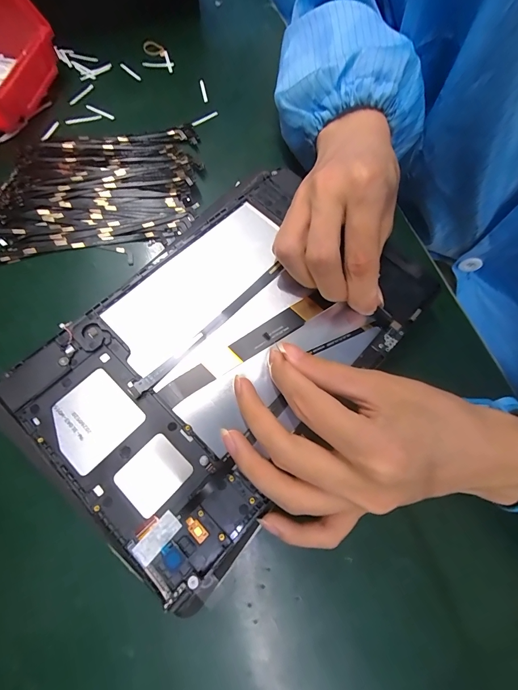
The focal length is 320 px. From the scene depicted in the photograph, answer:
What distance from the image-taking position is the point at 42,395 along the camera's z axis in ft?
0.569

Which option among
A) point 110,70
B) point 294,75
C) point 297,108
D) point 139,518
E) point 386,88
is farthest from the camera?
point 110,70

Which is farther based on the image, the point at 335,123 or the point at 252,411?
the point at 335,123

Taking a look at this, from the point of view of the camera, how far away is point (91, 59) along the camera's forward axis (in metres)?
0.313

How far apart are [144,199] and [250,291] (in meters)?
0.125

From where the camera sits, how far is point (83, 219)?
0.798 feet

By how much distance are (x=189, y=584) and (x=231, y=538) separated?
0.026 m

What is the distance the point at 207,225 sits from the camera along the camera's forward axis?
0.220 meters

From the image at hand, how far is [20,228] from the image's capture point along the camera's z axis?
0.777ft

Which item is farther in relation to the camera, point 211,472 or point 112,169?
point 112,169

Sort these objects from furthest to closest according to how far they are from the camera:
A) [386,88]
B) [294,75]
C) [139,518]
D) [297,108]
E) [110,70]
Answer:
[110,70], [294,75], [297,108], [386,88], [139,518]

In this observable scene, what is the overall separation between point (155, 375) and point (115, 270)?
104mm

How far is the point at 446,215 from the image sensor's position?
0.296 metres

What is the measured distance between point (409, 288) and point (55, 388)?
225 mm

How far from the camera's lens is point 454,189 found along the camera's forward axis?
27.1 centimetres

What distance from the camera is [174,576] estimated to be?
15.0 cm

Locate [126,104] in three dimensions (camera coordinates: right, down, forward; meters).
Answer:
(-0.127, -0.230, 0.298)

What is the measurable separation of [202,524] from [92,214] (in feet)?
0.758

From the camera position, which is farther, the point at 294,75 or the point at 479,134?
the point at 294,75

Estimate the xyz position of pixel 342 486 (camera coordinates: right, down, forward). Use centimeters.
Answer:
(3.7, 6.2, 14.5)

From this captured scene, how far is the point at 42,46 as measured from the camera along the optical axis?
0.274 metres

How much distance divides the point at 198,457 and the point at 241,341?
0.069 m

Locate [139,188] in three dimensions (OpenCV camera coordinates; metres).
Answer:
(-0.097, -0.127, 0.254)
